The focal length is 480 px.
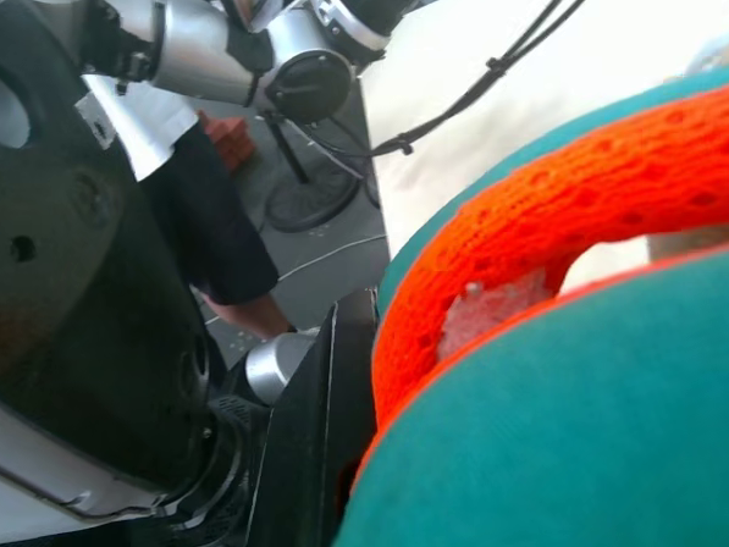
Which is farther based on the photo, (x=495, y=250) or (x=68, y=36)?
(x=68, y=36)

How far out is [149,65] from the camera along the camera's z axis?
1.014ft

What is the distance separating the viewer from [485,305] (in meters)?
0.064

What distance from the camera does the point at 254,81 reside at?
33.7cm

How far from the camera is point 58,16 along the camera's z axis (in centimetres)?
26.2

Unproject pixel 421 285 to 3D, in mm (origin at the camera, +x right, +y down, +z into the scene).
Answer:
(8, 2, 65)

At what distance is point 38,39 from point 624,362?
9.79 inches

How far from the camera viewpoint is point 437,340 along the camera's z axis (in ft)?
0.212

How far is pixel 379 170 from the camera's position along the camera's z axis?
1.535 feet

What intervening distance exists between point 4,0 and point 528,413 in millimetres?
245

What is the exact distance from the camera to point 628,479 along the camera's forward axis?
43 millimetres

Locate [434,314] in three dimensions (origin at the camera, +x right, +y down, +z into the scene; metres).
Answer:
(0.009, 0.005, 0.065)

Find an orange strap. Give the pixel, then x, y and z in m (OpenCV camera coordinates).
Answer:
[554, 236], at (0.024, -0.005, 0.060)

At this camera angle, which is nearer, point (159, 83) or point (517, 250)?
point (517, 250)

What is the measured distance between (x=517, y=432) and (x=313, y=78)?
1.100ft

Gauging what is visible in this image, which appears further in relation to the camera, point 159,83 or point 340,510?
point 159,83

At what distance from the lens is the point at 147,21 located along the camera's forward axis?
0.295 meters
